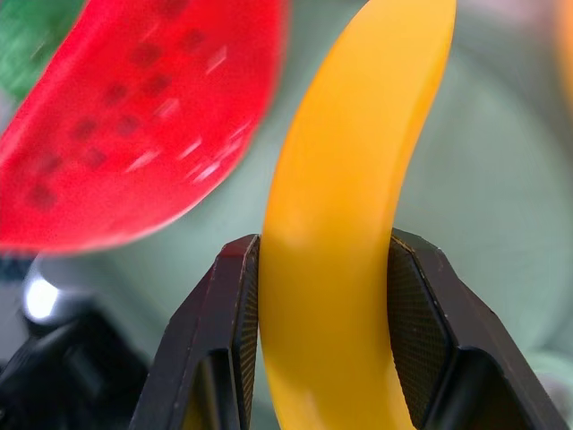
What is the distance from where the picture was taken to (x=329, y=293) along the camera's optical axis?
7.6 centimetres

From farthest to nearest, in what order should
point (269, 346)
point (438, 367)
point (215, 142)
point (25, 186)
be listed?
point (215, 142) → point (25, 186) → point (269, 346) → point (438, 367)

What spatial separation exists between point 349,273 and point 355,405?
2.9 cm

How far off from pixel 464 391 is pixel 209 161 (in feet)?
0.412

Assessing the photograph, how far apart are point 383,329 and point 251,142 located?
0.354 feet

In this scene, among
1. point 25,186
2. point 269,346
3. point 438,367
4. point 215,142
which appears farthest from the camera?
point 215,142

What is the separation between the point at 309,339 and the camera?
3.04 inches

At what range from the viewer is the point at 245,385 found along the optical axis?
6.6 cm

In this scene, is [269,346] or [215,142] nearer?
[269,346]

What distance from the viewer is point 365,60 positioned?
0.265 feet

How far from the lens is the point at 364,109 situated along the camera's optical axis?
0.079m

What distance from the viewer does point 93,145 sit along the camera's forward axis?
121 millimetres

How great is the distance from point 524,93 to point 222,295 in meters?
0.132

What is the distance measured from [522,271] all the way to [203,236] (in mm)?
131

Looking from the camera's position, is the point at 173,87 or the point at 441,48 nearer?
the point at 441,48

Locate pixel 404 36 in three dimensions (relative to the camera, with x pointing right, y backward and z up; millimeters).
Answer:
(28, -81, 41)

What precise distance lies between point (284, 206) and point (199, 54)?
79 millimetres

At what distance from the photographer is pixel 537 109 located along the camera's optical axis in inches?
5.00

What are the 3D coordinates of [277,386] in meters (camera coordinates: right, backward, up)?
(-0.001, -0.082, -0.040)

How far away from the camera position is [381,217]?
7.7 cm

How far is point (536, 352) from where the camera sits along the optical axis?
0.125 meters

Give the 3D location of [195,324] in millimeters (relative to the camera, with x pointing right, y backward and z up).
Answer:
(-16, -63, -20)

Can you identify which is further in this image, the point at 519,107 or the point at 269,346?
the point at 519,107
